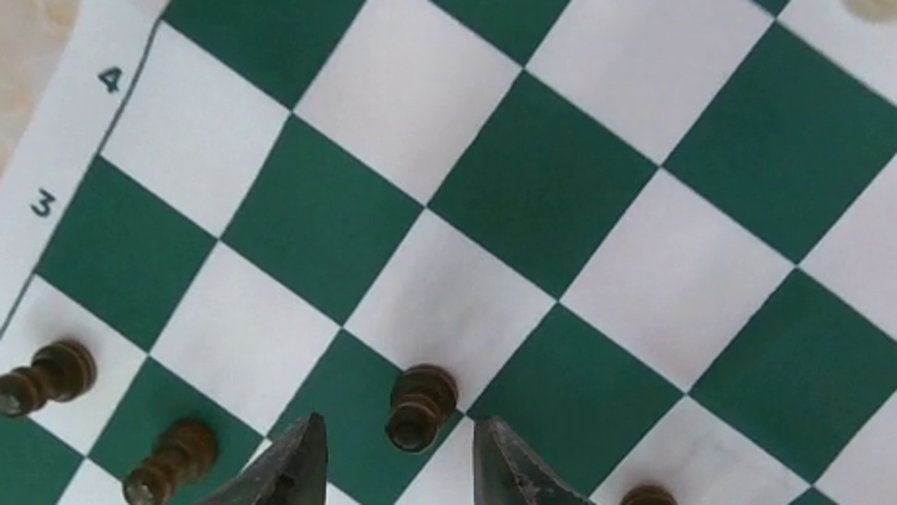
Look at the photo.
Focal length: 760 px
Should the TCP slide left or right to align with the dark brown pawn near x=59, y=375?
Left, I think.
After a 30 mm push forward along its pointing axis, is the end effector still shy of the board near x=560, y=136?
Yes.
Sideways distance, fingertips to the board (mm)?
That's 35 mm to the right.
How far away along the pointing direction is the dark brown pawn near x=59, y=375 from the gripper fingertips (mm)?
About 33 mm along the axis.
